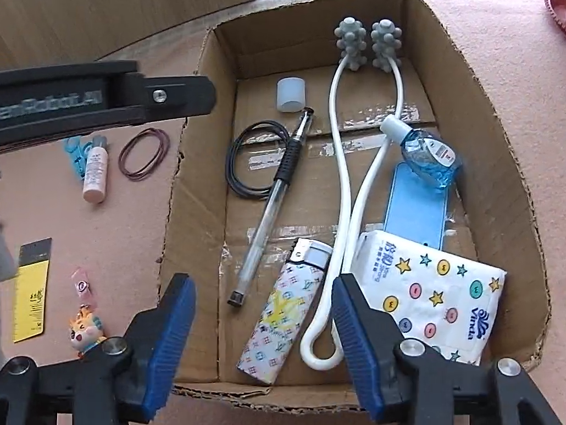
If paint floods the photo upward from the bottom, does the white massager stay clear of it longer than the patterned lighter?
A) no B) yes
B
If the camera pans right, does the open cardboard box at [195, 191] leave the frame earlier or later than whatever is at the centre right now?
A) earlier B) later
A
